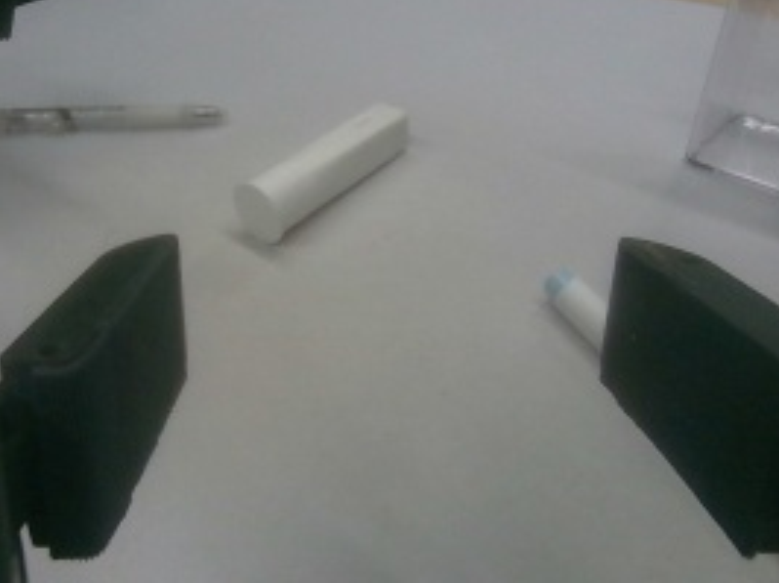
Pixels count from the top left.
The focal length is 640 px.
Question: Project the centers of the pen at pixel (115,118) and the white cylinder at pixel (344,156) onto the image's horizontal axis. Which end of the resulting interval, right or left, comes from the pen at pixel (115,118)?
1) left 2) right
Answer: 1

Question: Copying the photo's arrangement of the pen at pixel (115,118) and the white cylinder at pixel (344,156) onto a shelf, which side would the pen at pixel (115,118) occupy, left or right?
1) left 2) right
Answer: 1

